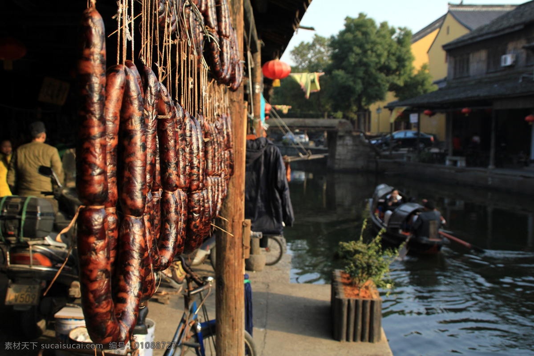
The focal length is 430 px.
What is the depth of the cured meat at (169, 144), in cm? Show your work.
Edges: (163, 85), (171, 192)
True span ~ 38.5 cm
Span in pixels = sqrt((171 - 163)**2 + (192 - 85)**2) = 107 px
Depth = focal length * true span / span in pixels = 430 * 38.5 / 107 = 154.7 cm
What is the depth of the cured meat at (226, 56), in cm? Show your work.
Edges: (225, 37), (225, 83)
True span ~ 30.2 cm
Span in pixels = 83 - 37 = 46 px
Depth = focal length * true span / span in pixels = 430 * 30.2 / 46 = 282.3 cm
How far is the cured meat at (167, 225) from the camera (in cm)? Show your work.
Edges: (171, 191), (164, 269)
True span ~ 29.2 cm
Span in pixels = sqrt((171 - 164)**2 + (269 - 191)**2) = 78 px
Depth = focal length * true span / span in pixels = 430 * 29.2 / 78 = 161.0 cm
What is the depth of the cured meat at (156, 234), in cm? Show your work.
Edges: (156, 191), (156, 270)
True span ~ 26.9 cm
Span in pixels = 270 - 191 = 79 px
Depth = focal length * true span / span in pixels = 430 * 26.9 / 79 = 146.4 cm
